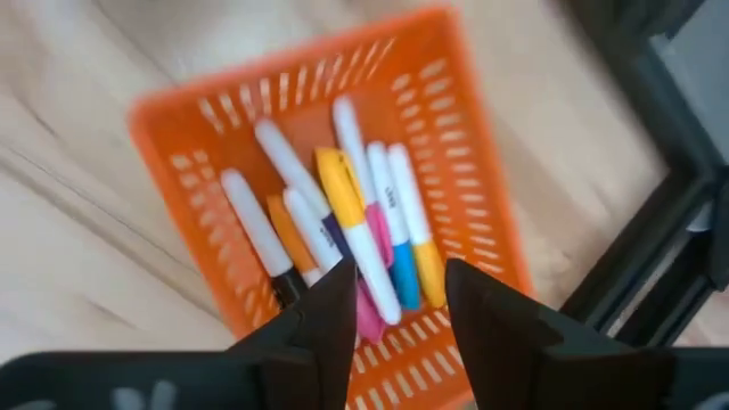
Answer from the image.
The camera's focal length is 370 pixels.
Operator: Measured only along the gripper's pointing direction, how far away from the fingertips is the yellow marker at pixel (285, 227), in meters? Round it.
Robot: 0.06 meters
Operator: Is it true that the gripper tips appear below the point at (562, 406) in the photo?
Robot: No
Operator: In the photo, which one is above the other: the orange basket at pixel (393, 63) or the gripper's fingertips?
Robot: The orange basket at pixel (393, 63)
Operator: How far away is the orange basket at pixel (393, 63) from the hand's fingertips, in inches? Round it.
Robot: 4 inches
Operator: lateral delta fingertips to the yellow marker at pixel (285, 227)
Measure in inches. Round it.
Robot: Left: 2 inches
